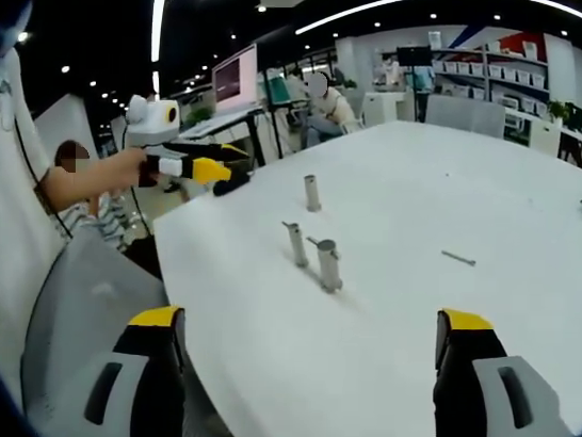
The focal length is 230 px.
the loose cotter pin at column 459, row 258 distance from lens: 0.23 metres.
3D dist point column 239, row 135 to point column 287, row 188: 1.77 metres.
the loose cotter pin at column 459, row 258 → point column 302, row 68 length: 5.88 metres.
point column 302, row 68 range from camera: 4.74 metres.
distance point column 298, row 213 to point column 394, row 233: 0.18 metres.
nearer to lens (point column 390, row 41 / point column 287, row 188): Point column 287, row 188.
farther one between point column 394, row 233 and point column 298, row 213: Point column 298, row 213.
